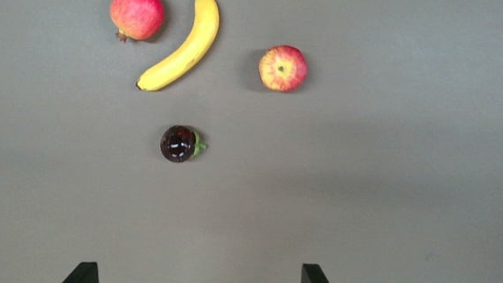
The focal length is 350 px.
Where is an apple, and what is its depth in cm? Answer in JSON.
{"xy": [283, 68], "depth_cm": 50.4}
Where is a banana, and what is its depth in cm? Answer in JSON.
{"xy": [187, 43], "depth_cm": 53.4}
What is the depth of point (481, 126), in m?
0.556
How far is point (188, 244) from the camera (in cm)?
64.6
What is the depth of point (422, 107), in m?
0.558
